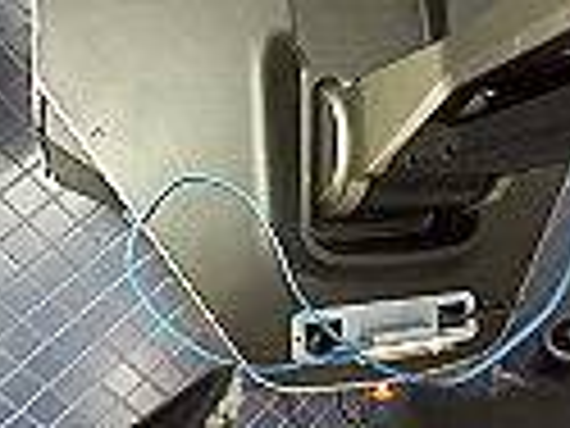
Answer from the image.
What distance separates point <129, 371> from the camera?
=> 64.3 centimetres
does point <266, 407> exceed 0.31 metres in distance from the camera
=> yes
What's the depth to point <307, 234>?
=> 37.0 centimetres
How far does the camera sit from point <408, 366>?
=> 41.2 centimetres
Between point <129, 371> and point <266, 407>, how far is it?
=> 24.8 centimetres
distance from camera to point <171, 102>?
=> 36.4 centimetres
